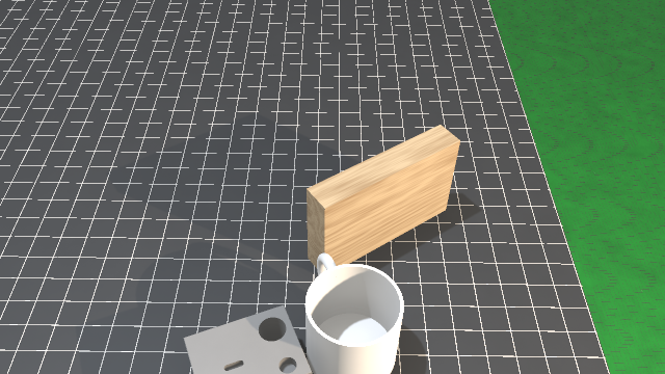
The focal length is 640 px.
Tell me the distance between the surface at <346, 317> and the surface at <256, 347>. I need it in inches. 4.3
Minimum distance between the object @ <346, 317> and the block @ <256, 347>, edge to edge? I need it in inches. 0.4
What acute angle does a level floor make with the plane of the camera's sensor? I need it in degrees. 44
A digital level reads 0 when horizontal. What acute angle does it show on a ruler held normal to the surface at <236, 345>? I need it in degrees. 90
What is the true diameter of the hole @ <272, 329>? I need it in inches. 0.9
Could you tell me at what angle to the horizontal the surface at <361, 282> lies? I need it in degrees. 90
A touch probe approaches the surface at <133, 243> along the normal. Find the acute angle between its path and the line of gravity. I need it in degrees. 0
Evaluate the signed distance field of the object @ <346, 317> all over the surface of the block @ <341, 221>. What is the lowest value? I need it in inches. 0.4
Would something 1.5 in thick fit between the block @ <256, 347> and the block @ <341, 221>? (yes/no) Yes.
